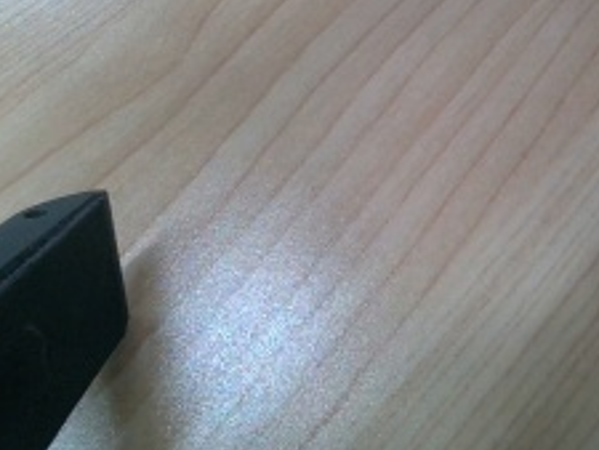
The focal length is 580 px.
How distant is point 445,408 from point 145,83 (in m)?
0.084

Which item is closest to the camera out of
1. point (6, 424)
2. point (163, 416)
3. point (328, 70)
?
point (6, 424)

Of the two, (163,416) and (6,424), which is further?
(163,416)

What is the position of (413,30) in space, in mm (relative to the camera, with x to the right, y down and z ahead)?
(24, -41, 118)

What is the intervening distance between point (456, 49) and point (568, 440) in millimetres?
76

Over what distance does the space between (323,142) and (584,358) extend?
60 millimetres

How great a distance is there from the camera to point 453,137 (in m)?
0.107

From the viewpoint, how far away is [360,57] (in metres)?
0.116

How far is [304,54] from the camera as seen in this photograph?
0.386 ft

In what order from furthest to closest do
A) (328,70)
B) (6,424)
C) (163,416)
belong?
(328,70) > (163,416) > (6,424)

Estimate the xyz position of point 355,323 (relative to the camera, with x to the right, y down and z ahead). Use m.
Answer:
(0.010, 0.016, 0.096)

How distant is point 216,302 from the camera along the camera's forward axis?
3.92 inches

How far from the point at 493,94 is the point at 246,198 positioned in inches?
2.05

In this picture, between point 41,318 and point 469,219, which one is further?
point 469,219

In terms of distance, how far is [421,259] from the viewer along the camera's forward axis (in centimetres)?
9.9

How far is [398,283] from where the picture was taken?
98 millimetres

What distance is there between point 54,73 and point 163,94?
0.076 feet

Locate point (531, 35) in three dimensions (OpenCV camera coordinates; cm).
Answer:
(4.8, -3.9, 11.5)

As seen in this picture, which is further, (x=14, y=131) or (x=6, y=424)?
(x=14, y=131)

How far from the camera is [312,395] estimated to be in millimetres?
92

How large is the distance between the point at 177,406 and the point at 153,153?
4.7 cm

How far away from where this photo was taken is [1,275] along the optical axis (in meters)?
0.067

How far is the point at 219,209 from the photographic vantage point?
4.18 inches
